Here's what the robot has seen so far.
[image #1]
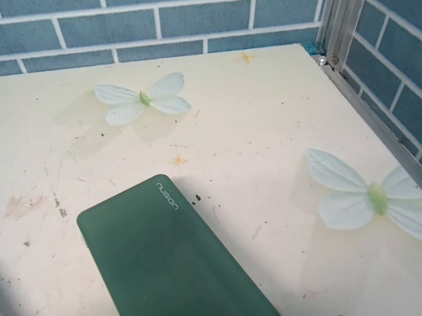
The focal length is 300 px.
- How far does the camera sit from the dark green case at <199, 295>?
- I'd estimate 6.3 inches.
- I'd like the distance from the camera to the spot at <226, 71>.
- The spot at <226, 71> sits about 15.1 inches away.
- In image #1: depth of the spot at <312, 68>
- Depth: 15.4 inches.
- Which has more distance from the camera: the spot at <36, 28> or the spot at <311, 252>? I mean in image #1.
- The spot at <36, 28> is further.
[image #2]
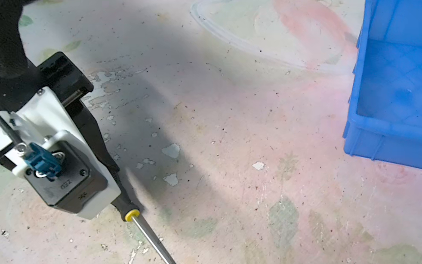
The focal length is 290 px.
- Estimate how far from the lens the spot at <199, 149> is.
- Somewhere near 13.4 inches.
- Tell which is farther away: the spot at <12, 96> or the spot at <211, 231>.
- The spot at <211, 231>, by depth.
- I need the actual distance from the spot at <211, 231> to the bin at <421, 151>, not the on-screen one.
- Best guess: 8.6 inches.
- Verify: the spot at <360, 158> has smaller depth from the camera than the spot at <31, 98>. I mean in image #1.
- yes
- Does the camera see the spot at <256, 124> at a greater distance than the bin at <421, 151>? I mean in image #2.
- yes
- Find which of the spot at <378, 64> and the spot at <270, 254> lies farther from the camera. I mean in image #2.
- The spot at <378, 64> lies farther out.
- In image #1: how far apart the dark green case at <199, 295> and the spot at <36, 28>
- Just about 15.1 inches.
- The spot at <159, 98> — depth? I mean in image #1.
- It's roughly 13.5 inches from the lens.
